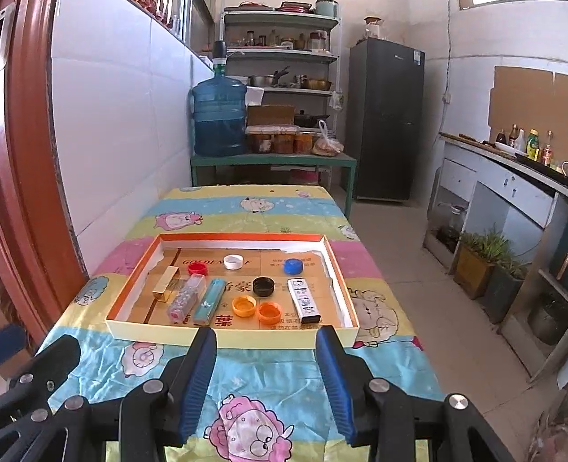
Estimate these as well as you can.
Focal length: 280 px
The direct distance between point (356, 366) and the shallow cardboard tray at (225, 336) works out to 22.0 centimetres.
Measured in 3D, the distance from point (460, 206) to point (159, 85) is 164.1 centimetres.
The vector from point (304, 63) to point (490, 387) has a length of 275.6 centimetres.
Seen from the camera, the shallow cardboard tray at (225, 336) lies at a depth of 27.7 centimetres.
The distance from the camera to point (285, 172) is 206.6 centimetres.
